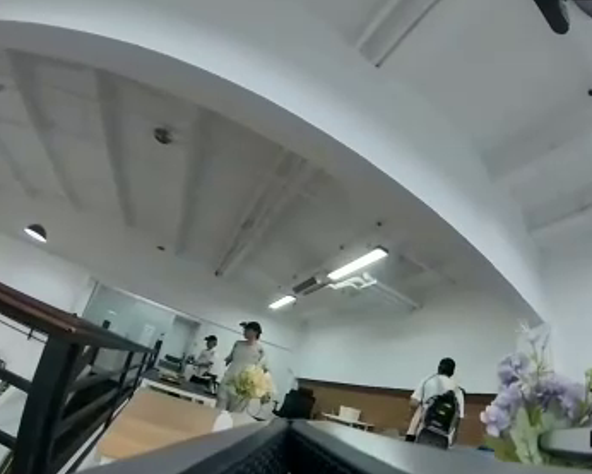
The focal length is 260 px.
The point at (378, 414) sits 3.60m from the camera.
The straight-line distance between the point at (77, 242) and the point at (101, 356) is 2.93m.
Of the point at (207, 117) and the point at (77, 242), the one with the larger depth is the point at (77, 242).
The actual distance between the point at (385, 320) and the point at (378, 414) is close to 1.74m.
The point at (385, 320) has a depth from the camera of 4.58m.
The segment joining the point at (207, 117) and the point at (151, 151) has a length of 1.28m.
